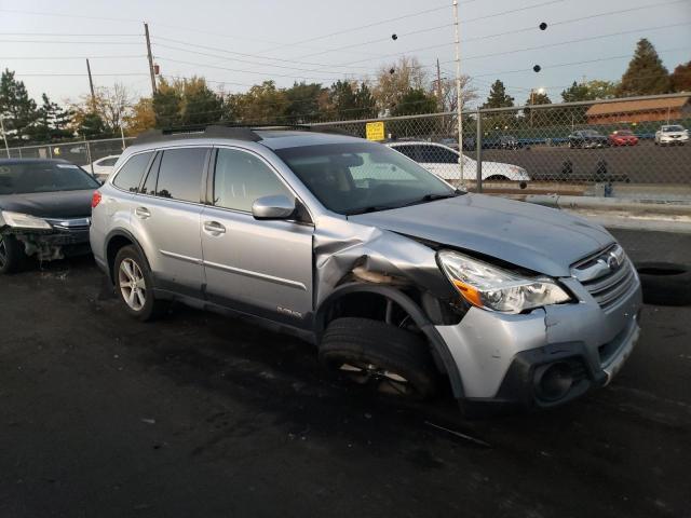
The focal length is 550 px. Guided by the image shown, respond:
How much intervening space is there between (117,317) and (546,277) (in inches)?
168

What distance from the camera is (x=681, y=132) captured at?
7406 millimetres

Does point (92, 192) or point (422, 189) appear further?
point (92, 192)

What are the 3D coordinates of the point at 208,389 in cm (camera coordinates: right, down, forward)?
(-95, 90, 380)

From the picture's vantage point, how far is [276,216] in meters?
3.54

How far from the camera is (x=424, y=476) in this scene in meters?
2.74

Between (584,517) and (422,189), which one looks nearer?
(584,517)

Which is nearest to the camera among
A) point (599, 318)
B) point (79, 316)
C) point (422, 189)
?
point (599, 318)

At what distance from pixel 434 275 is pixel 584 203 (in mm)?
5713

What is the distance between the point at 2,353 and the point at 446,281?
3903 millimetres

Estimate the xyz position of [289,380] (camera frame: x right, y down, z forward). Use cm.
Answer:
(-39, 86, 389)

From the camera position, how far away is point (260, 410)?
136 inches

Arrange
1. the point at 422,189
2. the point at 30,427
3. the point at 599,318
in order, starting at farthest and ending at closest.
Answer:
the point at 422,189
the point at 30,427
the point at 599,318

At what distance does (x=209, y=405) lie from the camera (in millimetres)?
3564

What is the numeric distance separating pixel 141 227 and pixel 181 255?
2.18 ft

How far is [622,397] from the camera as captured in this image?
3453 mm

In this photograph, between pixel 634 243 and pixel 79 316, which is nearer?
pixel 79 316

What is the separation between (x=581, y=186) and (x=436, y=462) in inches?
259

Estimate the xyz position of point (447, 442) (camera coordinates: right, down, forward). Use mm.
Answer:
(565, 1019, 3033)

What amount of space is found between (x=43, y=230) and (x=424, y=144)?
6.90m

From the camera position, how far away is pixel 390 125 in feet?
35.7

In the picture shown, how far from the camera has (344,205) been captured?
3646 mm

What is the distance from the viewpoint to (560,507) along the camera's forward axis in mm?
2469
